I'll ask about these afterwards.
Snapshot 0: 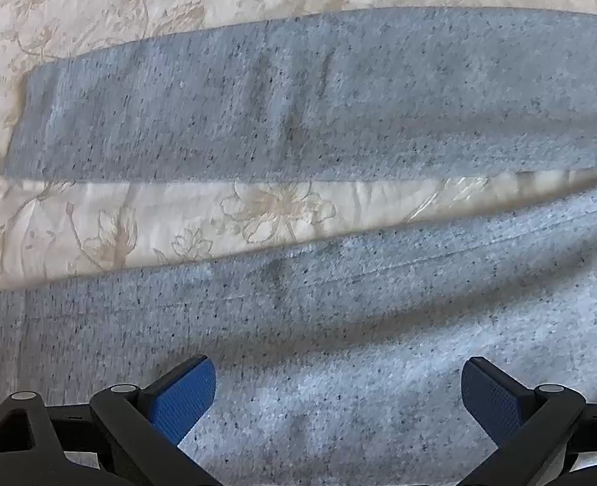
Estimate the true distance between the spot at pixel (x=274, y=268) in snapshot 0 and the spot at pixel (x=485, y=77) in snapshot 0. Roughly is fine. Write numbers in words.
two hundred thirty-one millimetres
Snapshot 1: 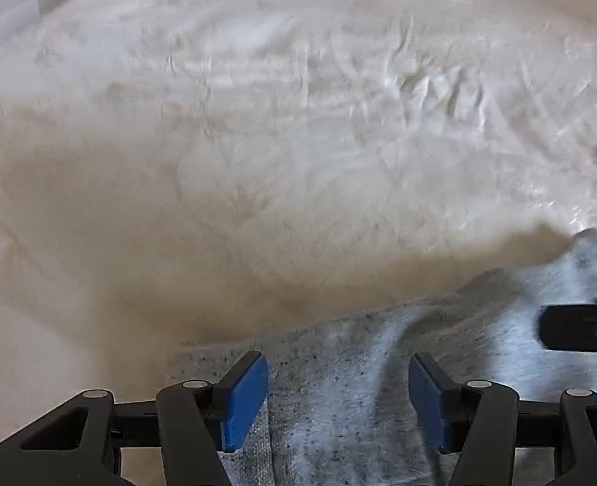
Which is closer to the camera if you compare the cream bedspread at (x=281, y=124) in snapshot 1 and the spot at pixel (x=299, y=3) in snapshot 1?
the cream bedspread at (x=281, y=124) in snapshot 1
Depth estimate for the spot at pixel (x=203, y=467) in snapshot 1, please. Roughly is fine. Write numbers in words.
sixty-nine millimetres
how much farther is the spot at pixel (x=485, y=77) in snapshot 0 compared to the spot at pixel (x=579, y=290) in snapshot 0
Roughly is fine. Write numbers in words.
sixty-nine millimetres
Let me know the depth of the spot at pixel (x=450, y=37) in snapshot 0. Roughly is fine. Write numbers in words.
three hundred fifty-six millimetres
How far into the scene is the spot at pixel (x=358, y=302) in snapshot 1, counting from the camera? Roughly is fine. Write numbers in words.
two hundred forty-one millimetres
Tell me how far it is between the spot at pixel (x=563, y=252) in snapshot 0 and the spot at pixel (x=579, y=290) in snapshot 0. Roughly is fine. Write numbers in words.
thirty millimetres
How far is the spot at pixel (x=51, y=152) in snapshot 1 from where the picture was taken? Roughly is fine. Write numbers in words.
two hundred ninety millimetres
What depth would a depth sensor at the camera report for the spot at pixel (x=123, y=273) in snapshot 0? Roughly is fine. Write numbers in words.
three hundred twenty millimetres
